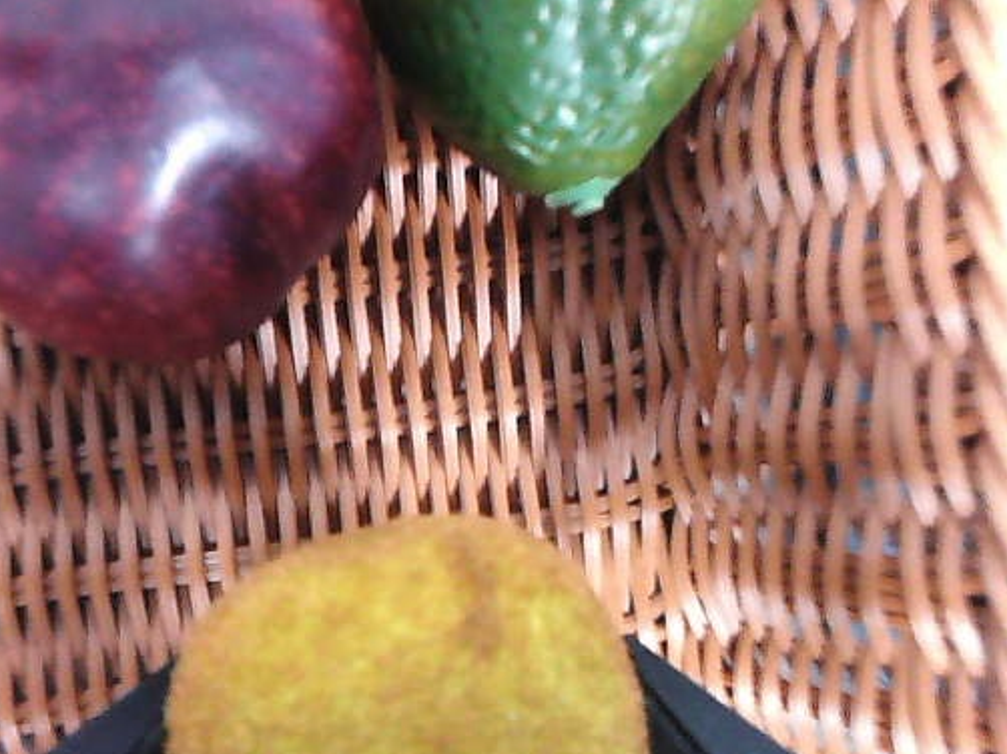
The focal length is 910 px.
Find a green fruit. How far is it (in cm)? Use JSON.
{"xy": [408, 742], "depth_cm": 8.4}
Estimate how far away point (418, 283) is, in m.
0.155
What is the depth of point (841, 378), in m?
0.123
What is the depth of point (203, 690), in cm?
9.0
